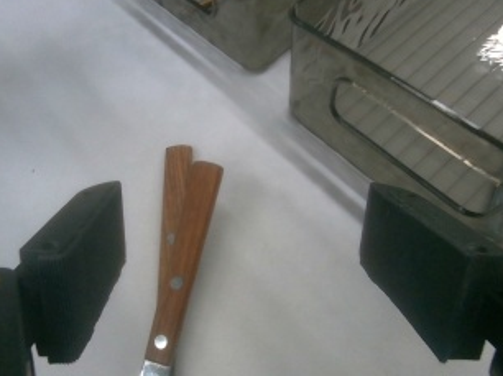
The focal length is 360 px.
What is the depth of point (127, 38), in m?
0.281
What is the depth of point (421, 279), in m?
0.076
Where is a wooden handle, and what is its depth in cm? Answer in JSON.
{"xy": [179, 263], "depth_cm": 17.2}
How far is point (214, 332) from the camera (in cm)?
18.1
